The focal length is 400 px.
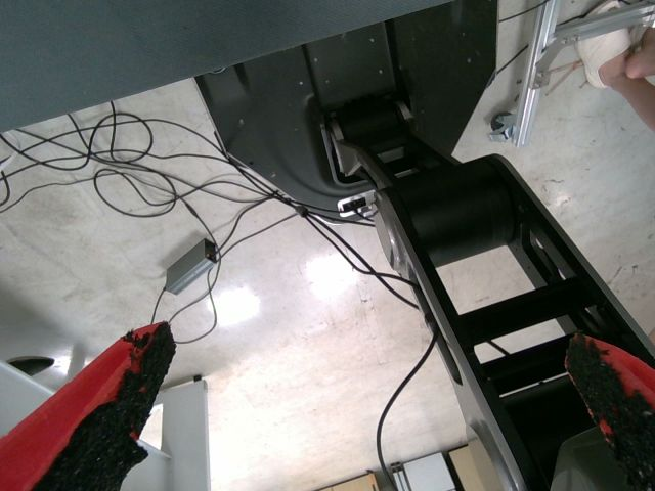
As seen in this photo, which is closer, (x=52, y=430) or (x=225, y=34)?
(x=52, y=430)

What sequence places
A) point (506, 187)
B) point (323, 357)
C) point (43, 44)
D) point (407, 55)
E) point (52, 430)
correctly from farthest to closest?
1. point (323, 357)
2. point (407, 55)
3. point (506, 187)
4. point (43, 44)
5. point (52, 430)

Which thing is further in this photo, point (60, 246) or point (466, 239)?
point (60, 246)

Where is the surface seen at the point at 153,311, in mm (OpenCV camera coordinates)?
(-731, 245, 1605)

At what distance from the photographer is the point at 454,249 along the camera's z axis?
50.3 centimetres

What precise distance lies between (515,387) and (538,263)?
0.147 meters

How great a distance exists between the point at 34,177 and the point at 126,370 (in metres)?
1.345

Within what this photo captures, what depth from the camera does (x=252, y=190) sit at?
1335 millimetres

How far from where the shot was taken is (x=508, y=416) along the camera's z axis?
1.095 ft

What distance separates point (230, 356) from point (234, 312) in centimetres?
34.2

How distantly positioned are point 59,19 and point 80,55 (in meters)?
0.014

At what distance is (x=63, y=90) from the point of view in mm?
174

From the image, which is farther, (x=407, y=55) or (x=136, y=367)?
(x=407, y=55)

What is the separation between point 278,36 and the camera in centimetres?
18.1

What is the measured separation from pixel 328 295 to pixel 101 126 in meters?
1.096

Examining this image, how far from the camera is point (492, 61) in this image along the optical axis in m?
0.869

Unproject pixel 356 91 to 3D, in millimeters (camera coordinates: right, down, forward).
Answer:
(47, -338, 846)

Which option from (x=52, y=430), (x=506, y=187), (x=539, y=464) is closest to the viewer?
(x=52, y=430)

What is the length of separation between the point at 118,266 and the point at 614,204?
2157 mm

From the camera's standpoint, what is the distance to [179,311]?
5.426ft

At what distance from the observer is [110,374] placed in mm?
73

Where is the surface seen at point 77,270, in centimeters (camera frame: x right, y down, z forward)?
(-89.5, 6.9, 137.9)

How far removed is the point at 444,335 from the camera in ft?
1.313
